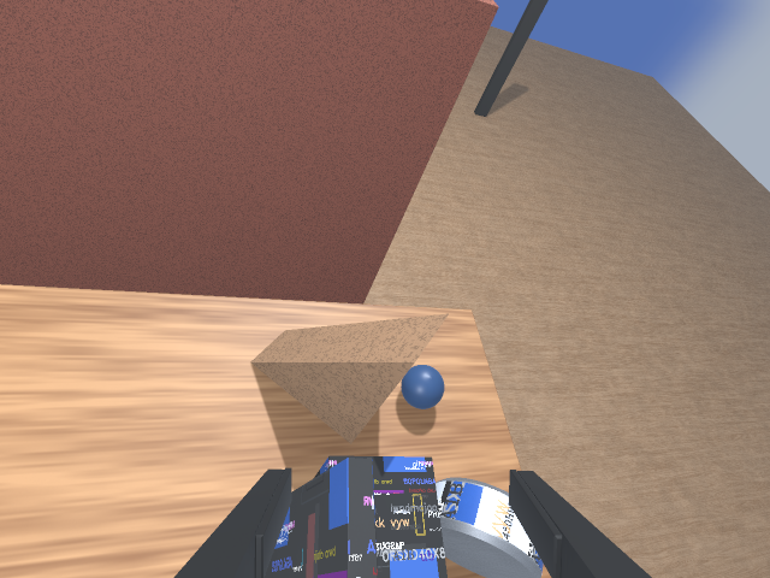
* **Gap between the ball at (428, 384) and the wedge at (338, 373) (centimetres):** 1.8
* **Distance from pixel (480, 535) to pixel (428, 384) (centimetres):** 12.4
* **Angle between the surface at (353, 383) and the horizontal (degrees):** 90
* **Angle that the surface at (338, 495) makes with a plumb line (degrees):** 12
